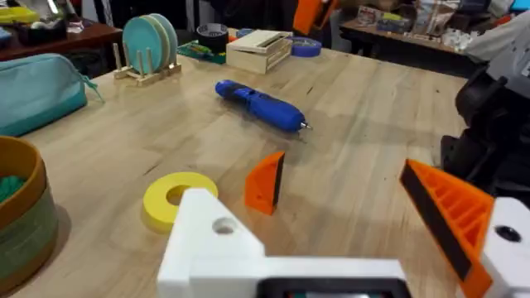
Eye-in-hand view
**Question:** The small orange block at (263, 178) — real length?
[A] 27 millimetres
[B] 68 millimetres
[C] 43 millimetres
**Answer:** B

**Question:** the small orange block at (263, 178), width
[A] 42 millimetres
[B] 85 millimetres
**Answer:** A

